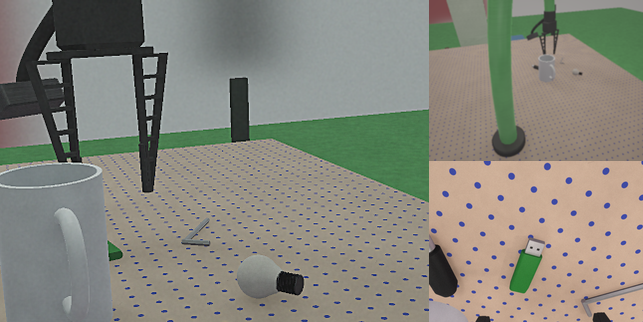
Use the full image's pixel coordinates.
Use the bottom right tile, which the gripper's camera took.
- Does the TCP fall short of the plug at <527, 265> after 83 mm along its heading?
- No.
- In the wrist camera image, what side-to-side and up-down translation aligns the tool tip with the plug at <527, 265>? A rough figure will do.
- 10 mm left, then 15 mm up.
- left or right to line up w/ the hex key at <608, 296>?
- Right.
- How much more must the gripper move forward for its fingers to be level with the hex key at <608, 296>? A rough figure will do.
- Approximately 39 mm.
